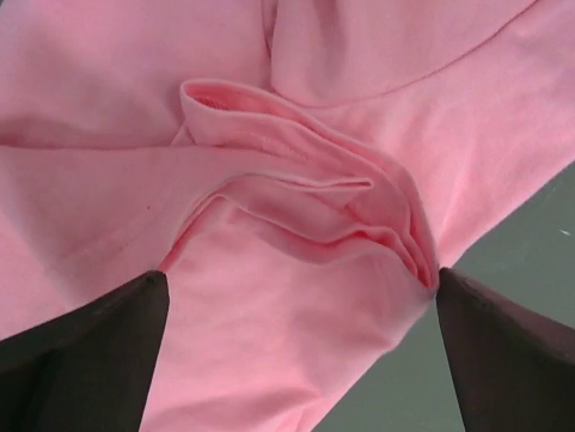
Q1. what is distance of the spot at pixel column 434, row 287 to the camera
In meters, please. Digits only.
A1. 0.176

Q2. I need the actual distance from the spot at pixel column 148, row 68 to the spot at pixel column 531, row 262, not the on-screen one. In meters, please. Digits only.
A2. 0.193

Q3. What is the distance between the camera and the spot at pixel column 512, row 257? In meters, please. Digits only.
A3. 0.222

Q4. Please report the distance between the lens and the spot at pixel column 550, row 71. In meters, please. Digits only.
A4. 0.184

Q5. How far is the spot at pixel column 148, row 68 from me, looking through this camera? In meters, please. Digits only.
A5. 0.166

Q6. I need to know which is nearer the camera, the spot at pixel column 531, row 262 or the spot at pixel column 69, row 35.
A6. spot at pixel column 69, row 35

